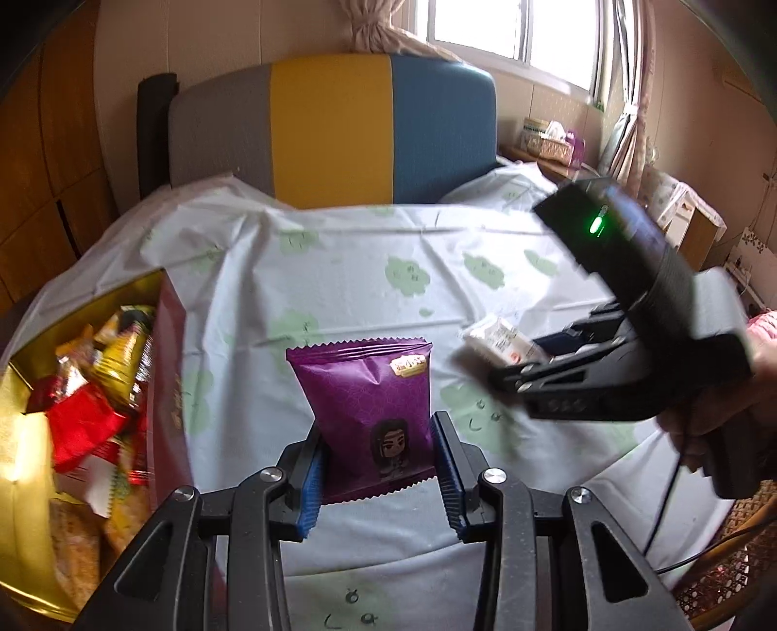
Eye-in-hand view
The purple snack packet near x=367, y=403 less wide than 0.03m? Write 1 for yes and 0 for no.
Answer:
0
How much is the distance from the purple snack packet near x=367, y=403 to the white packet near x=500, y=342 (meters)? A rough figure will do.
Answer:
0.16m
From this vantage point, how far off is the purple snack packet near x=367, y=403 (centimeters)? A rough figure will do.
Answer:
9cm
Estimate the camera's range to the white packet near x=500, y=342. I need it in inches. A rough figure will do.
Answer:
8in
